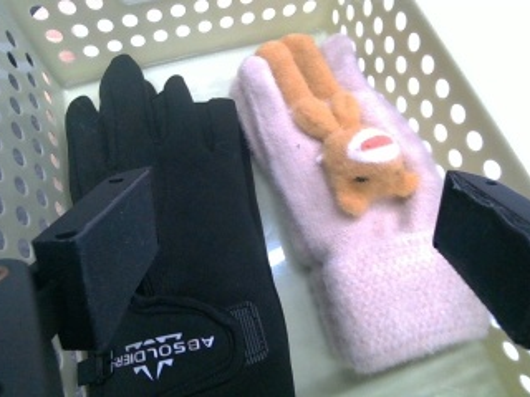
Question: When handing tools across in bottom-to-top image order, which of the plush toy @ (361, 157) or the glove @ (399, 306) passes over last?
Answer: the plush toy

Question: Between saying the plush toy is on the photo's right and saying it is on the photo's left, which is accurate, the first or the second?
Answer: the first

